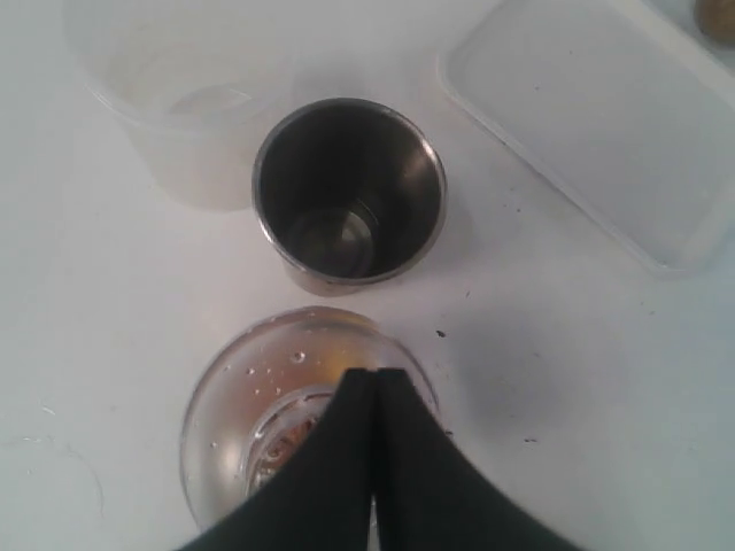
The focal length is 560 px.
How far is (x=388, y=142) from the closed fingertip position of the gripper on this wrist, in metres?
0.18

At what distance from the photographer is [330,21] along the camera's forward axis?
0.41 metres

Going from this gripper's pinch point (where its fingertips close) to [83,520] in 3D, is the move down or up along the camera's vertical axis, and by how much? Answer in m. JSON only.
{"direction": "down", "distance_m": 0.112}

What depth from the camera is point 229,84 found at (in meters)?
0.36

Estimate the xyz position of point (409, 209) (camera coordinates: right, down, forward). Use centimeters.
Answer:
(2.3, -2.1, 29.2)

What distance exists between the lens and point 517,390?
359 mm

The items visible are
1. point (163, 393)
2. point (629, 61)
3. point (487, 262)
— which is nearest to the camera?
point (163, 393)

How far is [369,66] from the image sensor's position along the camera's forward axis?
1.338ft

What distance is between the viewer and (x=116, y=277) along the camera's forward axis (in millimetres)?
343

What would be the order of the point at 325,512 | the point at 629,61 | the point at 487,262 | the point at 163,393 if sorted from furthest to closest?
the point at 629,61 > the point at 487,262 > the point at 163,393 > the point at 325,512

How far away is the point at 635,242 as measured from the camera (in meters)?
0.40

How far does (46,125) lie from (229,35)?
0.549 feet

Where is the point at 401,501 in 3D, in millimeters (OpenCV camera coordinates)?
(4, 31, 71)

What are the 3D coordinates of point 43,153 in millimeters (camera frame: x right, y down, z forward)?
(-203, -61, 359)

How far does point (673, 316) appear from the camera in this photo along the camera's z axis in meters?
0.39

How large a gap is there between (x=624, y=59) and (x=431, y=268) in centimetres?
23.5

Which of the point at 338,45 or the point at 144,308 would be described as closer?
the point at 144,308

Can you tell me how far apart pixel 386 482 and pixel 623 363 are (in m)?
0.33

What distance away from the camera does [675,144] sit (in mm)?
430

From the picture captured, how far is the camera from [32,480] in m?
0.31

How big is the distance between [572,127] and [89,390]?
1.198ft

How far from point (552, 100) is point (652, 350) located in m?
0.19

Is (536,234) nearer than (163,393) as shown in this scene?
No

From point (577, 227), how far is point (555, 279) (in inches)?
1.68

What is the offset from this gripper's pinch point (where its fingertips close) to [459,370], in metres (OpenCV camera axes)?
(0.058, 0.044, 0.237)

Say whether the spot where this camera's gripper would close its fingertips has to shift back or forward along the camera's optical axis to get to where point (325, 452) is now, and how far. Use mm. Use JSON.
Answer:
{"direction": "back", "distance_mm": 37}

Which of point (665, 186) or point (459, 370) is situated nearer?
point (459, 370)
